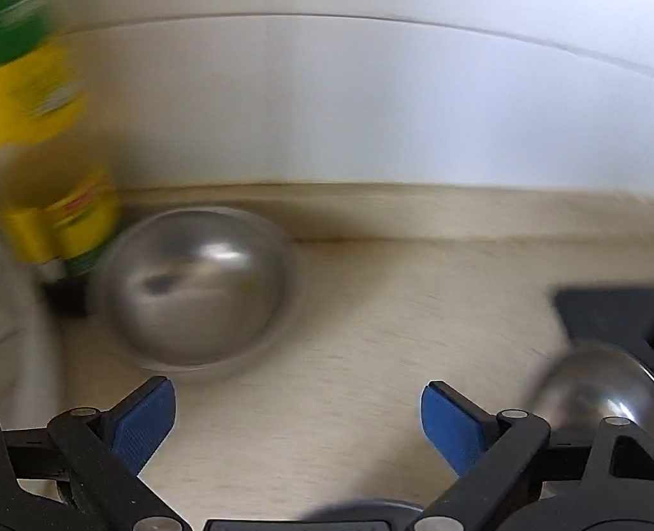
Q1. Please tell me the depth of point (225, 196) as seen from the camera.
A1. 0.323 m

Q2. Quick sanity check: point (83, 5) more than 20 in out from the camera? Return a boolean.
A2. false

